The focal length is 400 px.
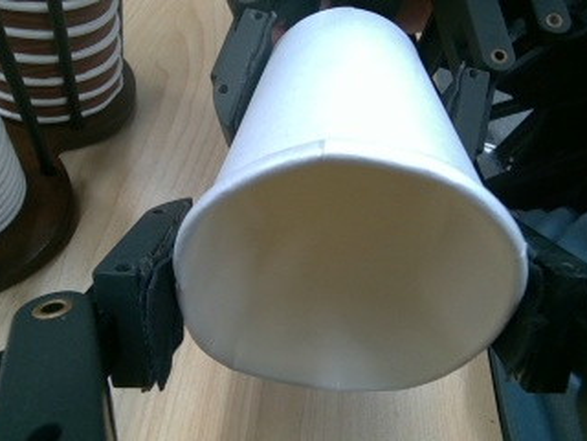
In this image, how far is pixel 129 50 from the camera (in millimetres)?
307

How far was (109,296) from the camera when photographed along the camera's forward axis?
0.069 m

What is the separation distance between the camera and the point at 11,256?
7.39 inches

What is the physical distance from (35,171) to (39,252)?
0.050 metres

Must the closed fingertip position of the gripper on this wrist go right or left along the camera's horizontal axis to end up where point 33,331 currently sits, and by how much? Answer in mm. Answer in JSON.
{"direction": "left", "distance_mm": 47}

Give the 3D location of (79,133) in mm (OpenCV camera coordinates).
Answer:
(-132, -54, 239)

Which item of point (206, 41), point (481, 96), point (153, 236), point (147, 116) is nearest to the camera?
point (153, 236)

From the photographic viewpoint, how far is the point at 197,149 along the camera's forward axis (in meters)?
0.271

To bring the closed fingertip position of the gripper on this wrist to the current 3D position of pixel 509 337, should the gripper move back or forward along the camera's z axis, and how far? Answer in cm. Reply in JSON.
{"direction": "back", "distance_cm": 3.4}

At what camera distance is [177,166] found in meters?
0.258

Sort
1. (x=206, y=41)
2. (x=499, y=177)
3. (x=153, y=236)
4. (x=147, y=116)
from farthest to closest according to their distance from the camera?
(x=499, y=177)
(x=206, y=41)
(x=147, y=116)
(x=153, y=236)

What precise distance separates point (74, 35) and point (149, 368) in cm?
19.4

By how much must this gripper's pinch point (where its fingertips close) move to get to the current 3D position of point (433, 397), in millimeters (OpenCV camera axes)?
(71, 91, 108)

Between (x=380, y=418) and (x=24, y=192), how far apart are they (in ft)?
0.722

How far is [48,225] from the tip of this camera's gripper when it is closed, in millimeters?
161

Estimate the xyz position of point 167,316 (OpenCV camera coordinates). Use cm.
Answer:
(-2.5, 2.0, 8.0)

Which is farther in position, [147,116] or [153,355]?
[147,116]

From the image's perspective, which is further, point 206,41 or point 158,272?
point 206,41

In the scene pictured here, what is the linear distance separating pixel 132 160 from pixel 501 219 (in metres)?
0.235

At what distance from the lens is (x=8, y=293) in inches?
7.44

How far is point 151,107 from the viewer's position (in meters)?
0.281

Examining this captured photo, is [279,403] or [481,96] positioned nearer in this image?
[481,96]

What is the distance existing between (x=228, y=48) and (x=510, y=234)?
9.3cm

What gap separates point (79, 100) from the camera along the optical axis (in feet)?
0.743

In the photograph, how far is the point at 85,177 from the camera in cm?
23.5

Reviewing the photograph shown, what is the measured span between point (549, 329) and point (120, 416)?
174 millimetres

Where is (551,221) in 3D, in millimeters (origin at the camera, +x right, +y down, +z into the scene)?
(196, 1, 308)
